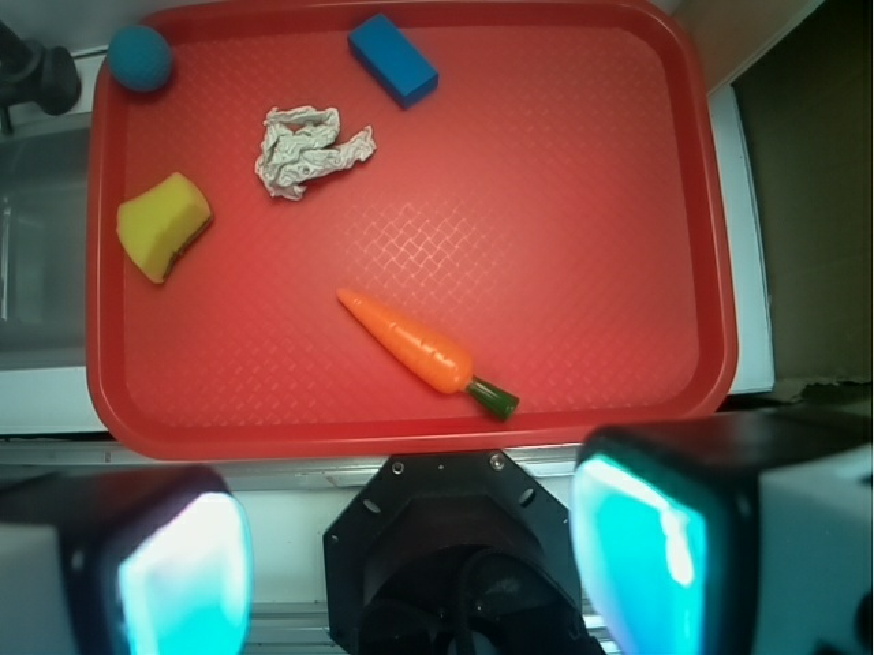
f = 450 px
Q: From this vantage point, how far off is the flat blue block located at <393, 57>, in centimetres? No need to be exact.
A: Approximately 29 centimeters.
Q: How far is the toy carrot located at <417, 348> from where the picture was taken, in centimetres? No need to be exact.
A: Approximately 27 centimeters.
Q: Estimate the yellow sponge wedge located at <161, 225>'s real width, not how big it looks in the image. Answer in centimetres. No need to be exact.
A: Approximately 6 centimeters.
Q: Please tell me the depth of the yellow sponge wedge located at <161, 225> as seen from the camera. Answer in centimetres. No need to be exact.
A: Approximately 26 centimeters.
